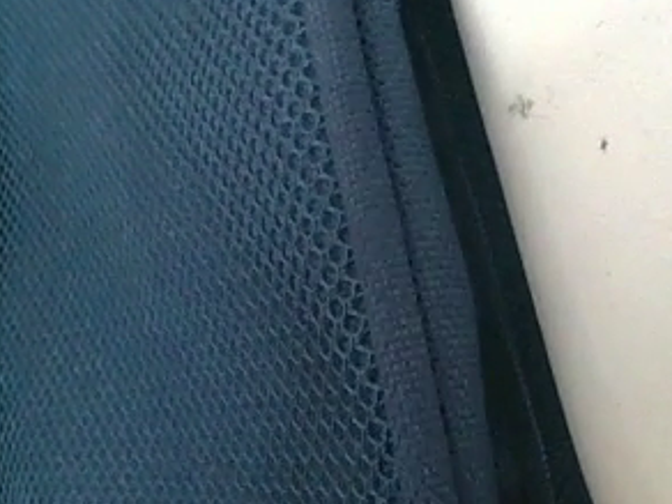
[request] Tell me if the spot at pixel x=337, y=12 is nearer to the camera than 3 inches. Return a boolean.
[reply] False
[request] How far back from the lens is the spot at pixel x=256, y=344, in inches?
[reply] 3.7 inches
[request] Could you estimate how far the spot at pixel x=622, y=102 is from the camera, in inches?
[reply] 3.3 inches
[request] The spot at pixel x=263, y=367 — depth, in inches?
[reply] 3.7 inches
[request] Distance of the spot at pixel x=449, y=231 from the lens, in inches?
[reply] 3.4 inches
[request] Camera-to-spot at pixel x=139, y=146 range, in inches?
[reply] 4.4 inches
